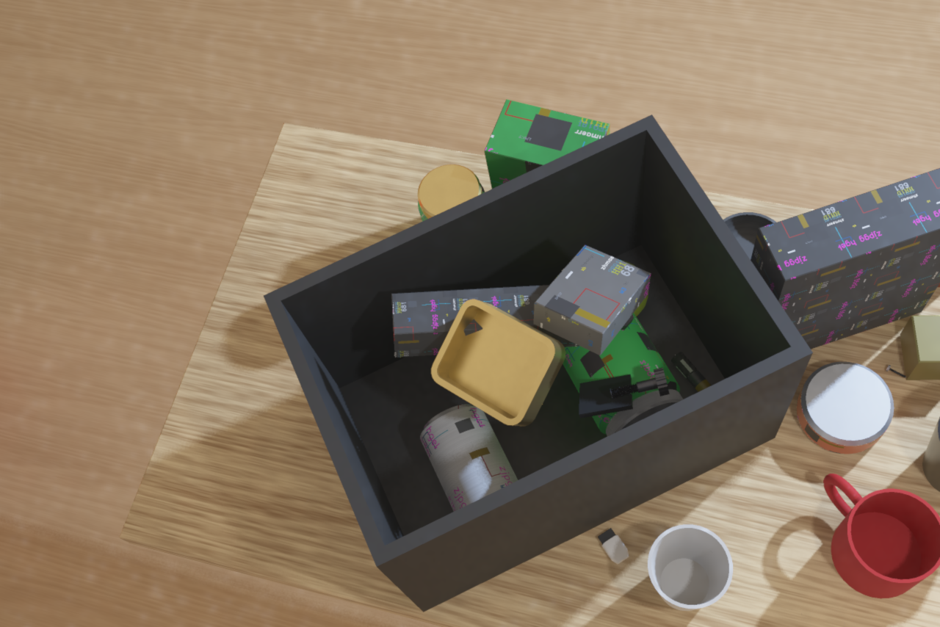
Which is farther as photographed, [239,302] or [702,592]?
[239,302]

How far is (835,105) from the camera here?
6.634 ft

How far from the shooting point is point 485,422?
1.023 meters

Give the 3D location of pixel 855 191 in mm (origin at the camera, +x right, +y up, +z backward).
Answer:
(707, 224, -1942)

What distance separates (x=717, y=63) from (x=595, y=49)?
244mm

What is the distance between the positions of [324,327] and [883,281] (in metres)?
0.513

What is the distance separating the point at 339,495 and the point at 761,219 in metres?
0.522

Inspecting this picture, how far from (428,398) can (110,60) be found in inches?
60.84

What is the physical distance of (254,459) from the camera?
1.092m

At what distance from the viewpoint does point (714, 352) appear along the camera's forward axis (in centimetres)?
105.5

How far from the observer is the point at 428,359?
43.76 inches

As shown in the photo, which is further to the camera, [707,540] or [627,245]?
[627,245]

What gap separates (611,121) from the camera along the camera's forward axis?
2.070 meters

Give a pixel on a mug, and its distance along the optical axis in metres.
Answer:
(883,539), 0.978 metres

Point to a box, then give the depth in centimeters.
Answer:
(591, 299), 90.0 centimeters

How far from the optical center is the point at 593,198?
3.294 ft

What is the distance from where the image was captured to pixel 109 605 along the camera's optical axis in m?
1.793

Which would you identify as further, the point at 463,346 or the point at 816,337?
the point at 816,337

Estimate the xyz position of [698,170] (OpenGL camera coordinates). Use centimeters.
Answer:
(43.1, 27.0, -200.0)
